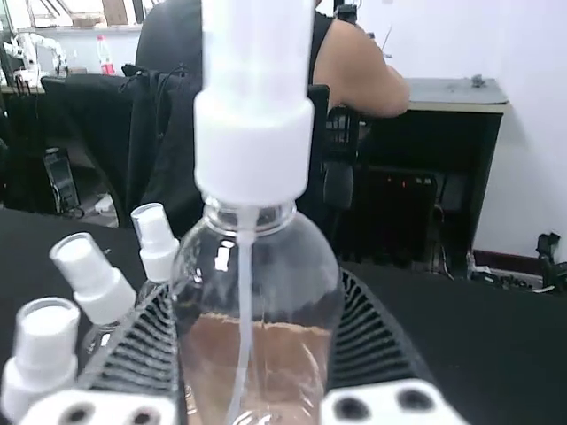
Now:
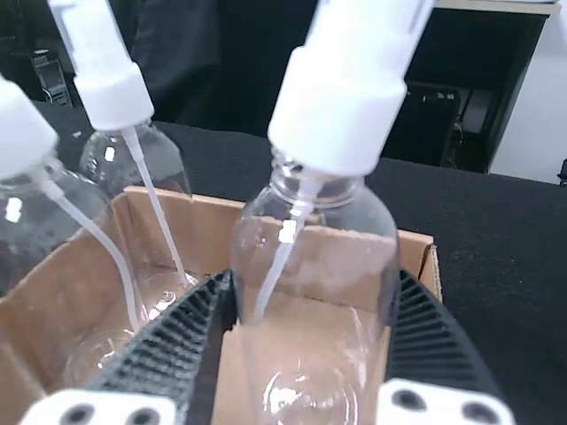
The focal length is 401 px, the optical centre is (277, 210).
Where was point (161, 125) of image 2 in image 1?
[175, 234]
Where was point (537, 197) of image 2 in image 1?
[468, 288]
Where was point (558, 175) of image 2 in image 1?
[536, 250]
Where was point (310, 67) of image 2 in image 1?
moved
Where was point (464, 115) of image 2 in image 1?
[443, 196]
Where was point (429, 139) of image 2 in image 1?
[412, 220]
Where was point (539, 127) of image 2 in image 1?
[512, 207]
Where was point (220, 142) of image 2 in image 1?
hidden
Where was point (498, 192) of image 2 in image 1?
[438, 285]
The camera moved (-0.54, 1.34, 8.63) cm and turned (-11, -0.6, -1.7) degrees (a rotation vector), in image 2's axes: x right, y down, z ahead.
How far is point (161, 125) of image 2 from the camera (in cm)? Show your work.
In image 1: (175, 234)
Lens distortion: small
Without the rotation = (175, 234) rotated by (11, 0.6, 1.7) degrees = (179, 154)
Disparity in y = 154 − 125 = 29 px
Pixels from centre = 154 − 210 = -56 px
Depth = (focal length × move down − pixels from centre × move ahead) / disparity = (401 × 1.34 − (-56) × 8.63) / 29 = (537.34 − (-483.28)) / 29 = 1020.62 / 29 = 35.2 cm
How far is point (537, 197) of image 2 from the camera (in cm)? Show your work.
In image 1: (468, 288)
Lens distortion: small
Without the rotation = (468, 288) rotated by (11, 0.6, 1.7) degrees = (468, 216)
Disparity in x = 468 − 537 = -69 px
Pixels from centre = 468 − 277 = 191 px
Depth = (focal length × move right − pixels from centre × move ahead) / disparity = (401 × (-0.54) − 191 × 8.63) / (-69) = (-216.54 − 1648.33) / (-69) = -1864.87 / (-69) = 27.0 cm
